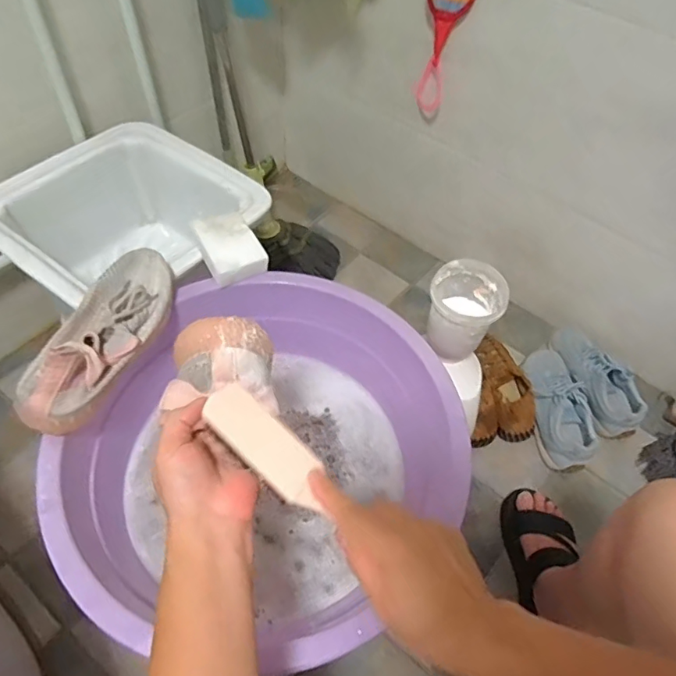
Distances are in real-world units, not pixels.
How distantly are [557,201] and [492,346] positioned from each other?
288 mm

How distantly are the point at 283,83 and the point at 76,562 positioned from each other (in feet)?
3.342

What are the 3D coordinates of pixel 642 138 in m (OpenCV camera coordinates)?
(0.450, -0.295, 0.764)

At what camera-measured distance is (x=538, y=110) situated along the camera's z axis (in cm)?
83.7

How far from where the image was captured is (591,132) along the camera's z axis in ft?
2.626

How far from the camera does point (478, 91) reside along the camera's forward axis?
88.1 centimetres

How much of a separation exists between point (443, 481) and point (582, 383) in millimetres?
492

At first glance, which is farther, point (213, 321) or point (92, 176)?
point (92, 176)

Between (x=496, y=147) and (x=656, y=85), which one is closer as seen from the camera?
(x=656, y=85)

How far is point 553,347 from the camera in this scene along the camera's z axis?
100.9cm

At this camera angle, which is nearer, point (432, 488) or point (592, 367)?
point (432, 488)

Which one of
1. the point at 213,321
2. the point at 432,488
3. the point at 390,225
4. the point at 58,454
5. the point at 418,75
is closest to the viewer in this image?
the point at 213,321

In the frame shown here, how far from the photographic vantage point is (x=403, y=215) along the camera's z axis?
1.175m

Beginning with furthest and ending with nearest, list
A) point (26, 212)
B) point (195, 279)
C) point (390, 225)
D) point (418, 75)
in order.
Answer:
point (390, 225) > point (418, 75) > point (26, 212) > point (195, 279)

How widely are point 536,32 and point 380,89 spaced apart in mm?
328

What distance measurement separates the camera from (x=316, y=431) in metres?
0.707

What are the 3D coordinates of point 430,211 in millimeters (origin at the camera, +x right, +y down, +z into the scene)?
(199, -273, 1110)

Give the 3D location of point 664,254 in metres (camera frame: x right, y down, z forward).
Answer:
(0.532, -0.137, 0.841)

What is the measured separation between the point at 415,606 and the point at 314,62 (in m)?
1.046

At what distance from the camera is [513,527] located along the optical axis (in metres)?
0.842

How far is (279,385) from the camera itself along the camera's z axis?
739 mm

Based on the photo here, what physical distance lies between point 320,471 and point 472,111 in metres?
0.768

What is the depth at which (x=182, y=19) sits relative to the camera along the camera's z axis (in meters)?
0.866
